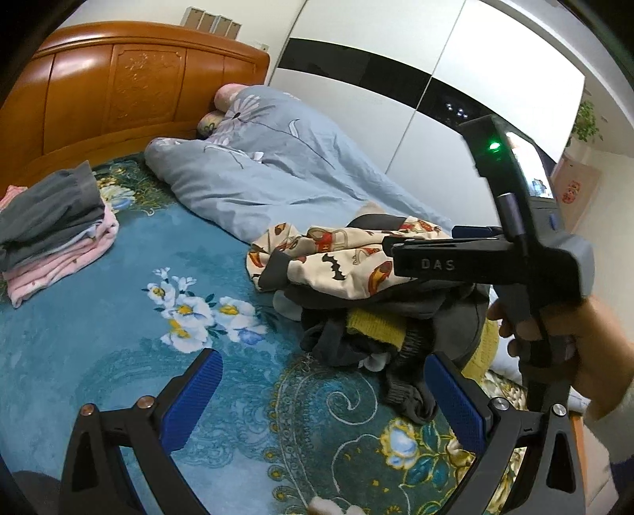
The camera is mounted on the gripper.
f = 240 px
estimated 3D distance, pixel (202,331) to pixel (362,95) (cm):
155.1
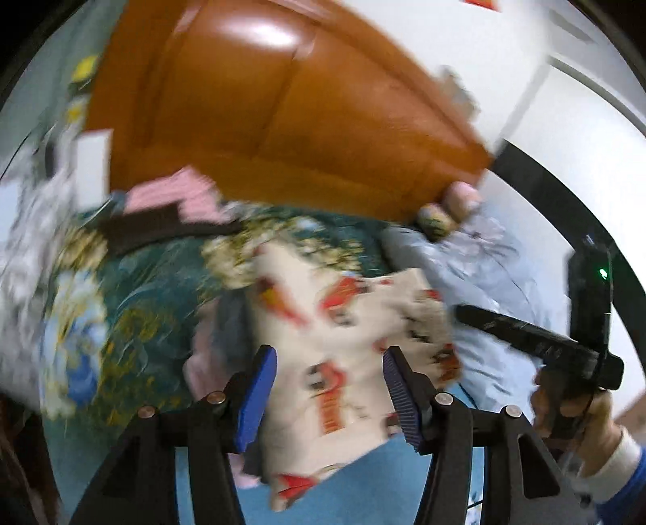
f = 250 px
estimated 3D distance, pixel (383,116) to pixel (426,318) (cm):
62.4
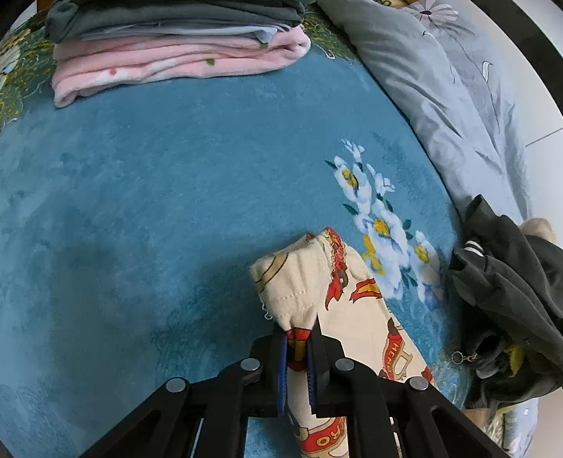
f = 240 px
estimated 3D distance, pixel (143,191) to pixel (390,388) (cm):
19.0
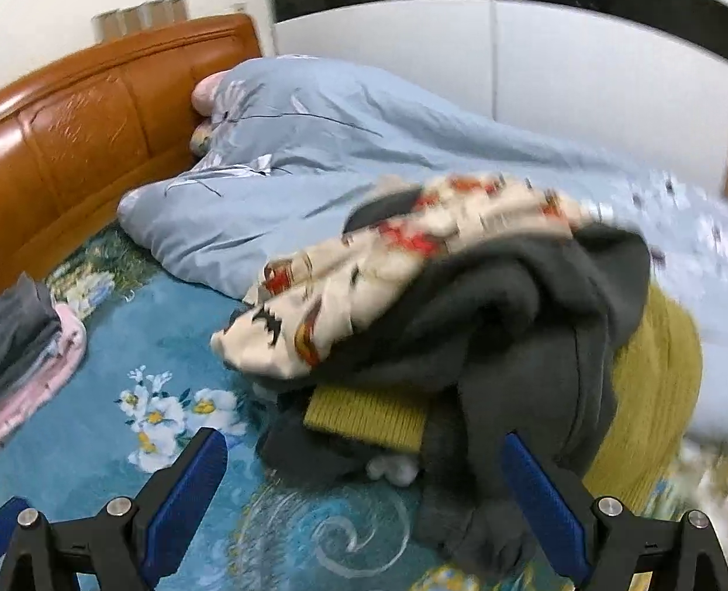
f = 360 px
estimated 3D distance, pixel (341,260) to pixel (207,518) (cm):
26.9
